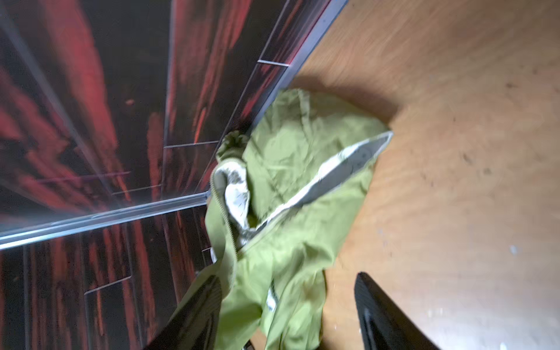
Prompt: How long is a straight line from the fingertips to the zipper at (225,218)? Reply in plain English.
Response: Looks like 29.3 cm.

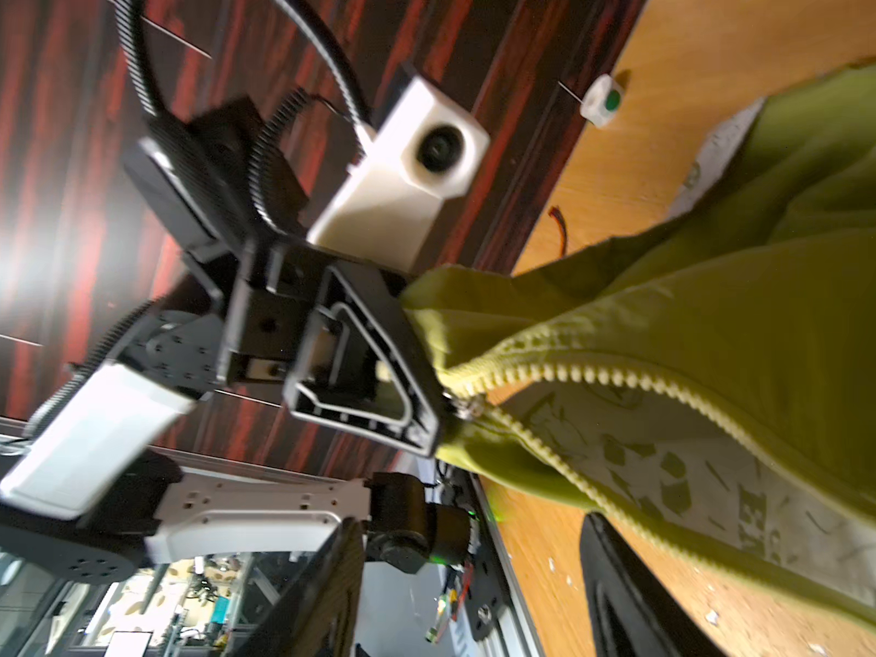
Prompt: How long is a straight line from the fingertips to the slider at (467,407)? Reply in plain English.
Response: Looks like 3.3 cm.

